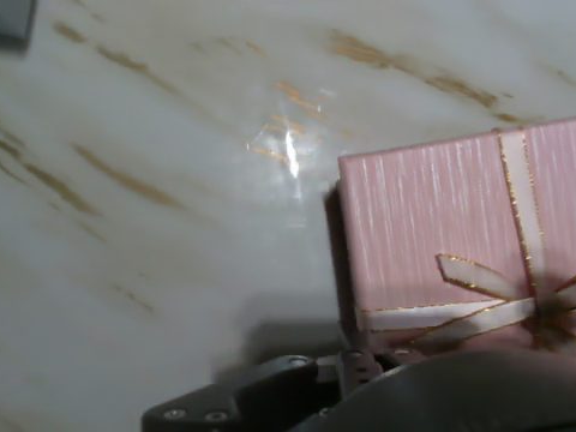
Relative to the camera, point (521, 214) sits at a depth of 21.6 cm.
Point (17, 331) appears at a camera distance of 31.1 cm.
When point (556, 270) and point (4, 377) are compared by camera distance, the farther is point (4, 377).
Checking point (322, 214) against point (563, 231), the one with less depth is point (563, 231).
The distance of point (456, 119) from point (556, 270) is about 12.8 cm.
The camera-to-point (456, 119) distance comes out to 31.7 cm.
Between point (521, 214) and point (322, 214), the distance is 12.2 cm.
